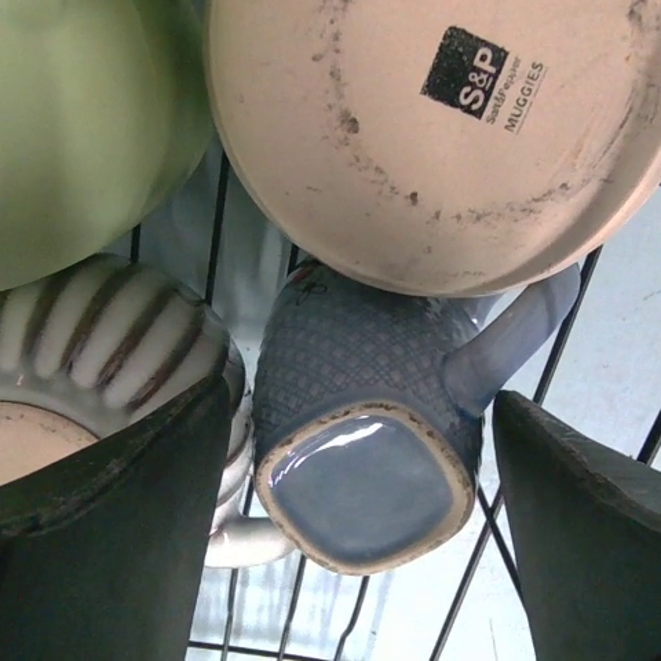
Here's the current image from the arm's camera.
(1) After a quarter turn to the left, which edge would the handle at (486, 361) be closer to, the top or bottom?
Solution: Top.
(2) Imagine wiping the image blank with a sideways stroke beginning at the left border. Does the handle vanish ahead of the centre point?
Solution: No.
